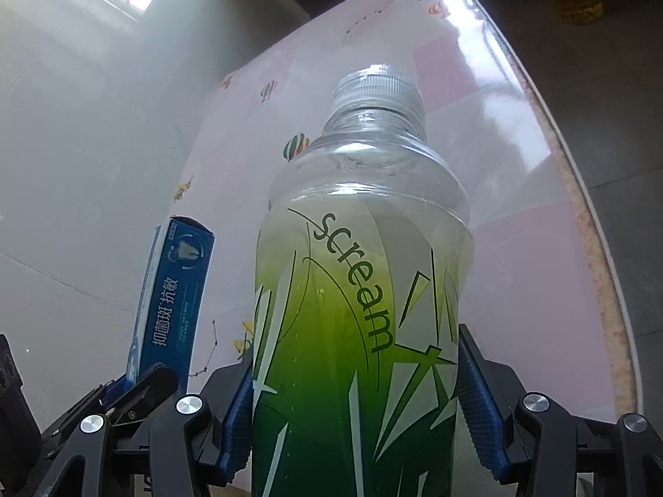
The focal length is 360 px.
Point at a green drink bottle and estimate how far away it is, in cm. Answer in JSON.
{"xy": [364, 245], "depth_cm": 8.9}
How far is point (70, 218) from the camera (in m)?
0.441
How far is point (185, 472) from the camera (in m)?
0.054
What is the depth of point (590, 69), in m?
0.670
